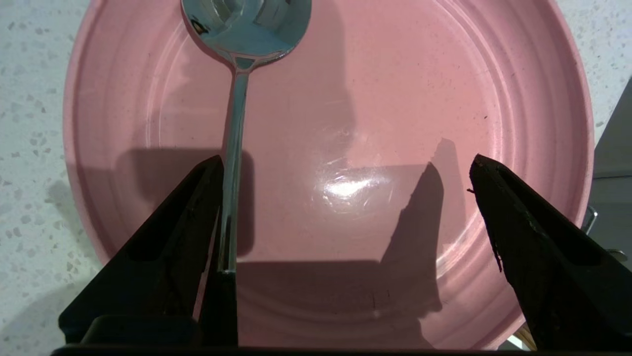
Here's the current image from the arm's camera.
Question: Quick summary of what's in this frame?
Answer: A shiny metal spoon rests on a pink plate on a speckled white surface, with black gripper fingers reaching in from the bottom and right.

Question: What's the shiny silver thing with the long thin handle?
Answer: A metal spoon

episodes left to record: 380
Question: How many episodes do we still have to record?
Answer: There are 380 episodes left to record.

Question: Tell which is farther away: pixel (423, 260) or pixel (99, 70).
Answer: pixel (423, 260)

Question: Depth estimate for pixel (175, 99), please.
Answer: 12.5 cm

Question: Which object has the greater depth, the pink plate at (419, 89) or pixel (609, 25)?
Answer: pixel (609, 25)

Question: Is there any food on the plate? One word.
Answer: No

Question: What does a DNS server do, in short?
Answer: Translates domain names to IP addresses

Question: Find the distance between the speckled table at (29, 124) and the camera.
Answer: 12.4 cm

